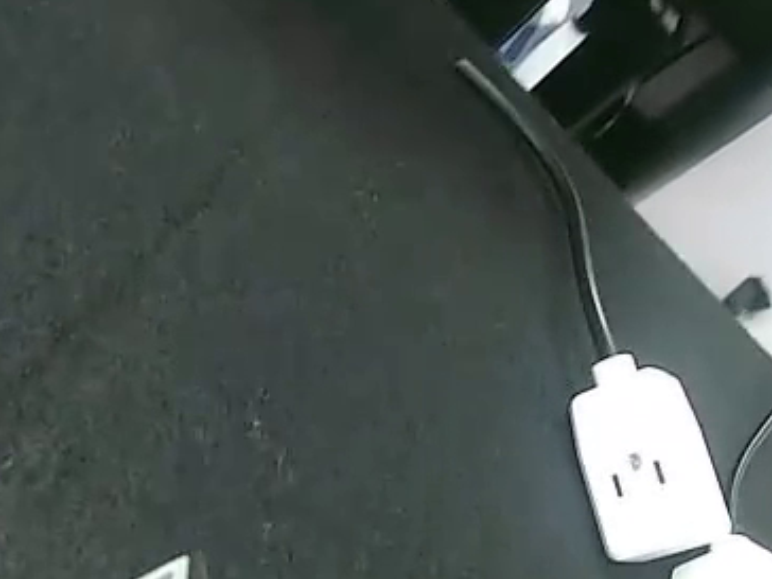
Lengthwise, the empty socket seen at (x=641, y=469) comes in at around 59 millimeters.
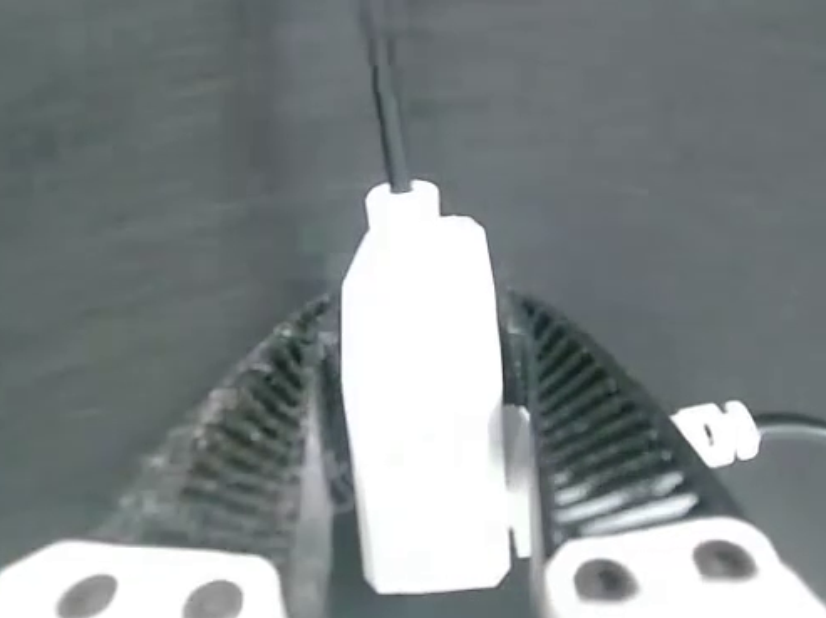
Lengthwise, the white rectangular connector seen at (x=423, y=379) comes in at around 66 millimeters.
